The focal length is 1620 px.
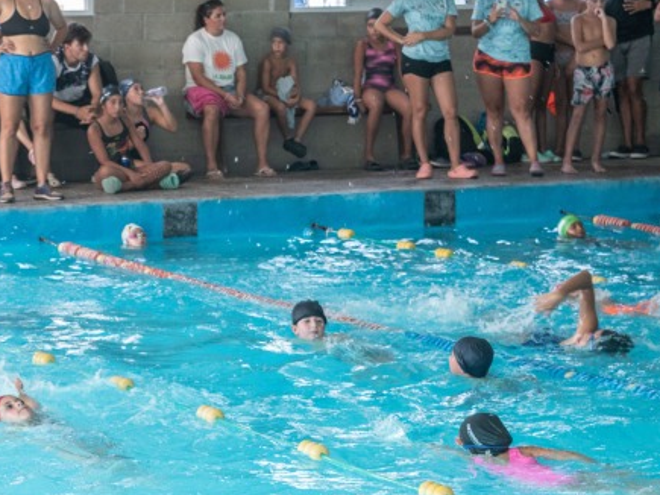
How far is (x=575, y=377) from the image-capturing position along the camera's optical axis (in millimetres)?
7306

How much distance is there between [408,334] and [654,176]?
542 cm

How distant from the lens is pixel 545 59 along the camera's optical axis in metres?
13.9

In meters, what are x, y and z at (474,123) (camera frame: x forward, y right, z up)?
(14.63, 1.30, 1.11)

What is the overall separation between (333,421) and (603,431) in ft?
3.63

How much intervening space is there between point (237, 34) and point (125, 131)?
1.72 metres

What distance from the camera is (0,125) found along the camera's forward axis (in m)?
11.9

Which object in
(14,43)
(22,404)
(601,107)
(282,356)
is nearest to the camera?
(22,404)

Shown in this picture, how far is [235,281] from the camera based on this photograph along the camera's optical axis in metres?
9.93

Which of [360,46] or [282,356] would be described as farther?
[360,46]

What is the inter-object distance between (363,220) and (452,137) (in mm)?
1119

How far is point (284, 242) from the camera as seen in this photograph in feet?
38.4

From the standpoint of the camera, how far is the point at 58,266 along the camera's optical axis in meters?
10.6

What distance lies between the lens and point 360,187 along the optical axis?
1257 centimetres

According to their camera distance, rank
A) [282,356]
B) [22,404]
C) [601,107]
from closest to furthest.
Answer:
[22,404]
[282,356]
[601,107]

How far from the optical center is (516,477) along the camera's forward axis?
5857mm

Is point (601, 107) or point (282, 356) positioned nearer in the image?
point (282, 356)

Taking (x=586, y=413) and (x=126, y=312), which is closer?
(x=586, y=413)

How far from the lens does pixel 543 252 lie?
11014 mm

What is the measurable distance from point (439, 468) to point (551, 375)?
1438 millimetres

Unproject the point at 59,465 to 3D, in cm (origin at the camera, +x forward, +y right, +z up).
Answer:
(613, -103, -83)

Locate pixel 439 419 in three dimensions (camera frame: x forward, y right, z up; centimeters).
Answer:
(674, 45, -72)

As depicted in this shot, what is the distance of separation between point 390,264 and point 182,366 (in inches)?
120
